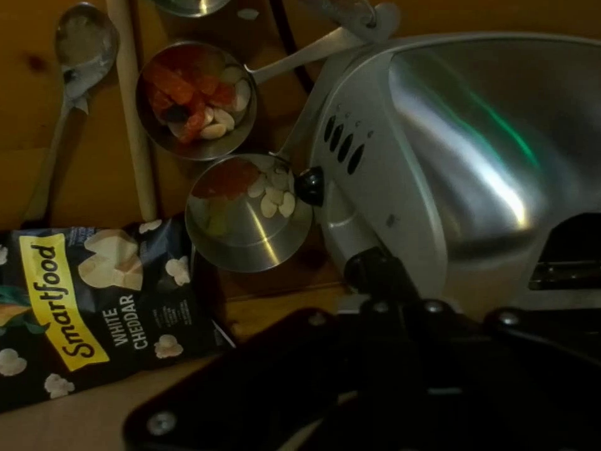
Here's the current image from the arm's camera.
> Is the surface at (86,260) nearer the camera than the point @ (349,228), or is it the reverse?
the point @ (349,228)
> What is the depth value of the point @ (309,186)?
around 27.1cm
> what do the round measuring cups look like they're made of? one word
metal
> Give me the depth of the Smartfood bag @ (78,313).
around 30.4cm
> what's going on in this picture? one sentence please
a dark gripper reaches over a wooden surface with a shiny silver appliance, a bag of smartfood white cheddar popcorn, a spoon, and metal cups holding orange pieces and pale seeds or nuts.
